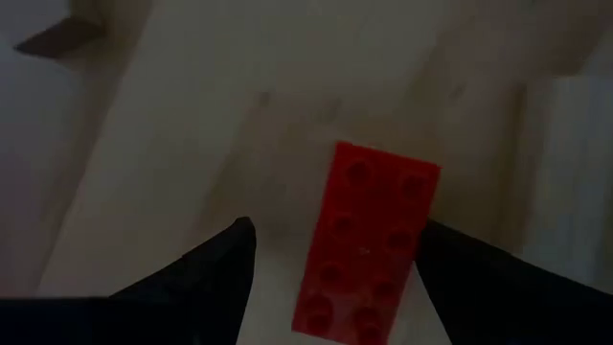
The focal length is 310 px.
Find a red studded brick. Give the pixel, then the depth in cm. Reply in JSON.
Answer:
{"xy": [369, 239], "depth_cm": 9.2}

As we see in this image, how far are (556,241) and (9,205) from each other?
0.200 m

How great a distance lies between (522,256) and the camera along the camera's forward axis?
0.099 meters

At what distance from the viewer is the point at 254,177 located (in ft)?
0.379

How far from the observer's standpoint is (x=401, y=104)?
0.356ft

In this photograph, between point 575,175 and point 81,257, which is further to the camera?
point 81,257

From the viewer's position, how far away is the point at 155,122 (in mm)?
115

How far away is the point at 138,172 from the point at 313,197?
68 millimetres

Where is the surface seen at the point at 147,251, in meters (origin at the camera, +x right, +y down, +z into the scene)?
(-0.064, 0.030, 0.122)

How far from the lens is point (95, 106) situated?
0.115 m

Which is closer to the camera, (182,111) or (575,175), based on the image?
(575,175)

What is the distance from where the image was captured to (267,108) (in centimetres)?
11.2

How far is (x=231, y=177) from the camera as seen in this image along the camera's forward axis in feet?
0.381

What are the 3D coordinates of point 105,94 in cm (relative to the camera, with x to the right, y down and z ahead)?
(-7.5, -3.0, 11.4)

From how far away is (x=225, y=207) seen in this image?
0.118 meters

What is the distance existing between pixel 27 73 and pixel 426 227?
153 mm

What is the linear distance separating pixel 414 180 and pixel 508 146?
0.045 m
